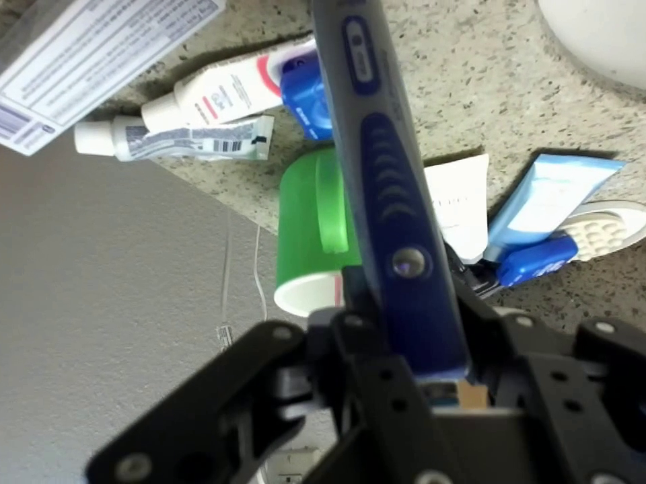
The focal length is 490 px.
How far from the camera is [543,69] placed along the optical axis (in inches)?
9.19

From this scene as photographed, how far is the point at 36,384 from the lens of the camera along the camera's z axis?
903 millimetres

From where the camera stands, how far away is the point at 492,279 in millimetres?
407

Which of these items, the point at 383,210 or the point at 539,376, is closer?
the point at 539,376

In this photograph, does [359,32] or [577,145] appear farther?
[577,145]

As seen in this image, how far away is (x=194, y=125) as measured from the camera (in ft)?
0.780

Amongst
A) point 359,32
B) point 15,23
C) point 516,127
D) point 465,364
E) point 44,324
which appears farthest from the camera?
point 44,324

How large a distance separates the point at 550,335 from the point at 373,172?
0.064 meters

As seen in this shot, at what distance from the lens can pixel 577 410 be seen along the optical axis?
8.9cm

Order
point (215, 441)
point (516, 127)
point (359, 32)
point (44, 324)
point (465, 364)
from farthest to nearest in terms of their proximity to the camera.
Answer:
point (44, 324), point (516, 127), point (359, 32), point (465, 364), point (215, 441)

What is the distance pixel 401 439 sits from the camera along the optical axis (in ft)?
0.257

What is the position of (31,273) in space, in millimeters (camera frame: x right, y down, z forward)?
(-647, 71, 1077)

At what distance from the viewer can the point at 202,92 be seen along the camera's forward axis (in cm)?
22.3

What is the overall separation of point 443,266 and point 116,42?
13.9cm

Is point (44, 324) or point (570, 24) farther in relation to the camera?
point (44, 324)

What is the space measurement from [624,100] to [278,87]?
0.579ft

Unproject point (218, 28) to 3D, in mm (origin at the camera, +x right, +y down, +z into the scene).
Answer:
(-44, -89, 205)

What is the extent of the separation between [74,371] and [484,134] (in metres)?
0.827

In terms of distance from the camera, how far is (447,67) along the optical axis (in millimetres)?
229

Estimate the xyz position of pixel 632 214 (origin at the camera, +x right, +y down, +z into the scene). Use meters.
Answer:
(0.220, -0.020, 0.360)

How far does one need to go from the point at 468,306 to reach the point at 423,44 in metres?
0.129

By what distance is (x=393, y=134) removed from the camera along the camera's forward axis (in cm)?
14.9

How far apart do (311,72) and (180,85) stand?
61mm
